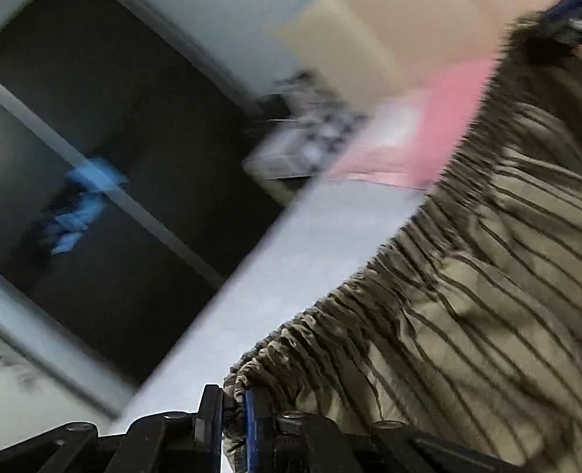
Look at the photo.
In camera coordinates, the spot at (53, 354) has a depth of 215.3 centimeters.
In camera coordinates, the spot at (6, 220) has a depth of 206.6 centimeters.
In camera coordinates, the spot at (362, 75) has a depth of 156.7 centimeters.
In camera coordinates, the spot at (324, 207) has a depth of 146.6 centimeters.
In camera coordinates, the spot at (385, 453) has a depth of 8.1 centimeters.
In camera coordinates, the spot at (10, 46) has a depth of 198.7 centimeters.
